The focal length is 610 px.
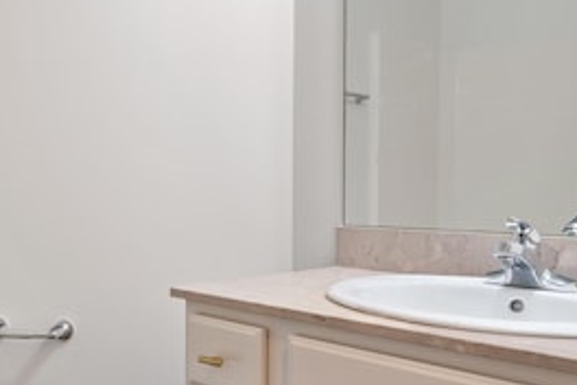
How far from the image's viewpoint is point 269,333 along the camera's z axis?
1121 mm

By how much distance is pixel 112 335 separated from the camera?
5.32ft

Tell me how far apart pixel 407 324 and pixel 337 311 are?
13cm

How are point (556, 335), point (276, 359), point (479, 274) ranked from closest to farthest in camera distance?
1. point (556, 335)
2. point (276, 359)
3. point (479, 274)

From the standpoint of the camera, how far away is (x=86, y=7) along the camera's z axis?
1.59 metres

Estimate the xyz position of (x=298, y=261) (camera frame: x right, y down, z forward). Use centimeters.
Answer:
(1, 19, 172)

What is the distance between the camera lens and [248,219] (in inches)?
66.4

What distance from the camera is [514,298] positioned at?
1.25m

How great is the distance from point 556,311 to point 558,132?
0.40 m

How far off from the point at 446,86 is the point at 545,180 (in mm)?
307

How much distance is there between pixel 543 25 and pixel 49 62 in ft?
3.84

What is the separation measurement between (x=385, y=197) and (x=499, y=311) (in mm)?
445

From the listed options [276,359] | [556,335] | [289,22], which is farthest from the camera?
[289,22]

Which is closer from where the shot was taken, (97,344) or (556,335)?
(556,335)

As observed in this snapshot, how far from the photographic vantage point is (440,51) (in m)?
1.57

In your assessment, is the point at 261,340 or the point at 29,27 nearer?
the point at 261,340

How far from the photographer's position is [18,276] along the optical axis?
1573mm

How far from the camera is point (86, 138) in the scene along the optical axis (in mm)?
1594

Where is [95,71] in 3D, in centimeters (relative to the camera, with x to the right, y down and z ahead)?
(-53, -33, 160)

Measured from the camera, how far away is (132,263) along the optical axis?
1.62m

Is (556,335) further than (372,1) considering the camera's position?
No

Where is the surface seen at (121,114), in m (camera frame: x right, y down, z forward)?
(-0.46, -0.21, 1.61)

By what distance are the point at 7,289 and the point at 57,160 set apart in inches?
15.1
